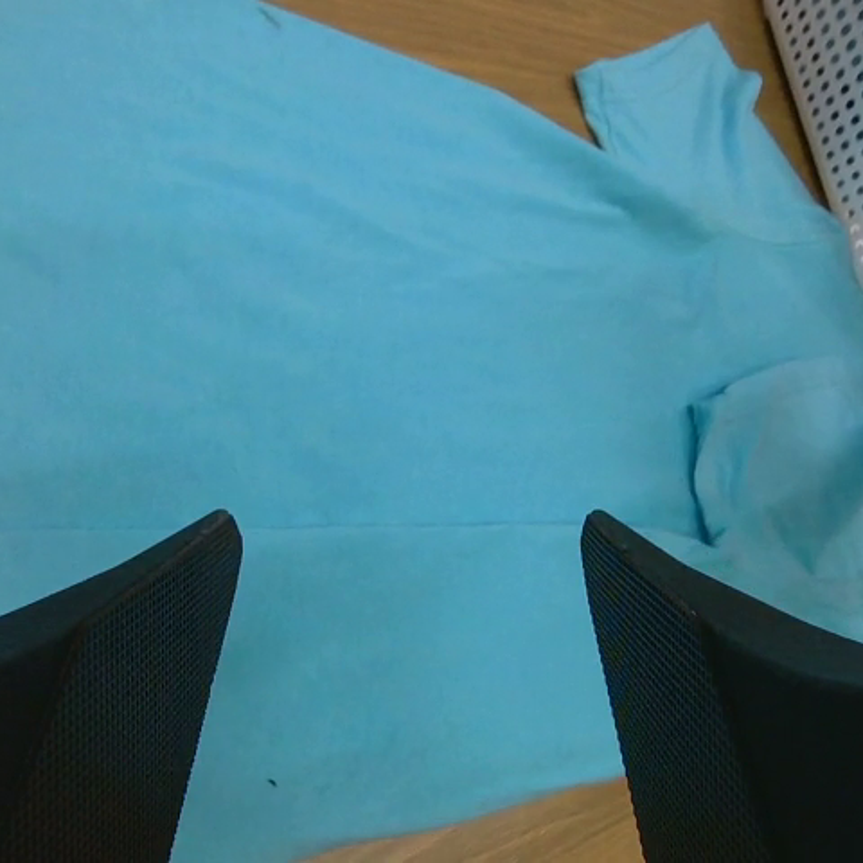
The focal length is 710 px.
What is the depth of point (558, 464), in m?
0.311
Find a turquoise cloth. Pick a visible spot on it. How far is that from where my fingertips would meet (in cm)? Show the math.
Where the fingertips would meet: pixel (405, 529), depth ≈ 14.9 cm
Turquoise cloth: pixel (198, 256), depth ≈ 24.9 cm
Forward = object depth − fingertip depth = 24.9 − 14.9 = 10.0 cm
Right of the fingertips ≈ -7.8 cm
Down from the fingertips ≈ -8.4 cm
Total distance = √(forward² + right² + down²) = √(10.0² + (-7.8)² + (-8.4)²) = 15.2 cm
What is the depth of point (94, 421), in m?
0.219
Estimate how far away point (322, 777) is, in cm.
22.9
